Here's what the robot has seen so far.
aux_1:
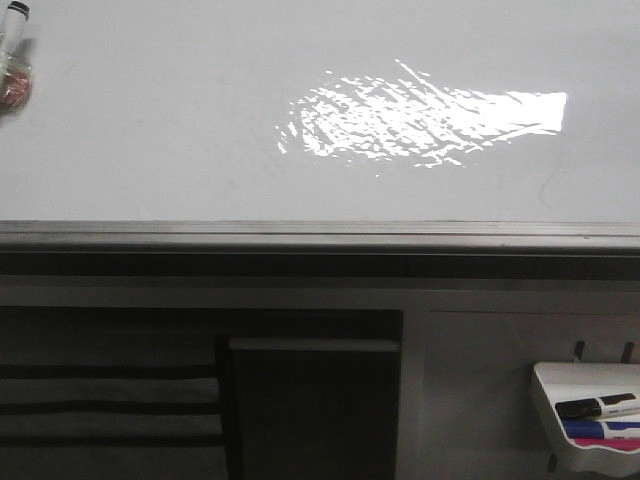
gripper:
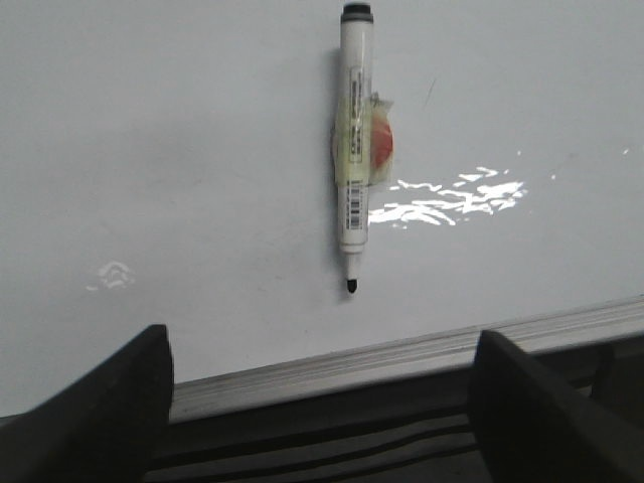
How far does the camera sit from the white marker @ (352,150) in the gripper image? Roughly 232 mm
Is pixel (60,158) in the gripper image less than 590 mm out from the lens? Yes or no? Yes
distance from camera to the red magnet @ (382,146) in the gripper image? Roughly 242 mm
